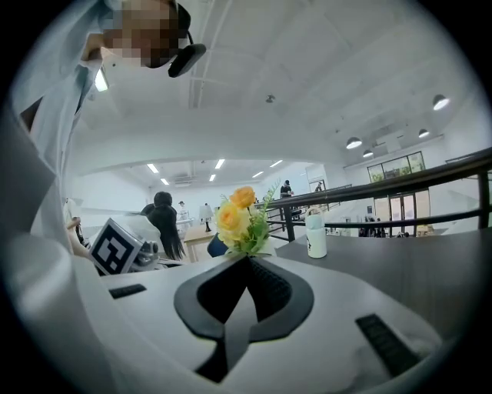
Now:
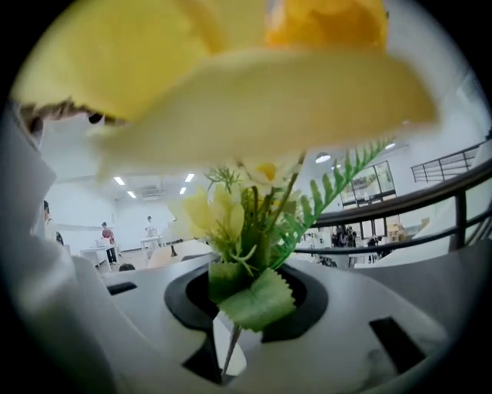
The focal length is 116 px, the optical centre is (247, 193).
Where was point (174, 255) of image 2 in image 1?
[209, 230]
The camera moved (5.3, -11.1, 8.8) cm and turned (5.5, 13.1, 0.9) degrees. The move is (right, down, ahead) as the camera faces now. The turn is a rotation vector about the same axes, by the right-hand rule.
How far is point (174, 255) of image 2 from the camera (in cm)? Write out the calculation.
Same point in image 1: (209, 230)
Lens distortion: too large to triangulate
Depth ≈ 117.4 cm
